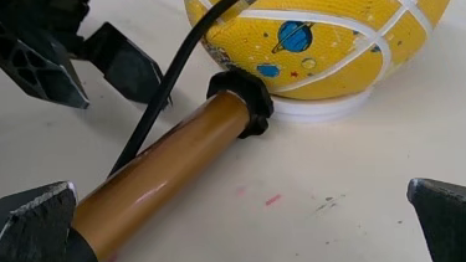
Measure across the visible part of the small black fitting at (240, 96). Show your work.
Physical size: about 4.3 cm
Opposite edges: (221, 72), (265, 128)
Apparent size = sqrt((265 - 221)^2 + (128 - 72)^2) = 71 px
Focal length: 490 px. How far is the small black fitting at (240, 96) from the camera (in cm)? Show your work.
Distance = focal length * physical size / apparent size = 490 * 4.3 / 71 = 29.7 cm
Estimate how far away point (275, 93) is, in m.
0.30
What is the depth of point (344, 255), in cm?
24.7
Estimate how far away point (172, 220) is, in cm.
26.6
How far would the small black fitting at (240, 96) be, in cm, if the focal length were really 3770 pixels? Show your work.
Distance = focal length * physical size / apparent size = 3770 * 4.3 / 71 = 228.3 cm
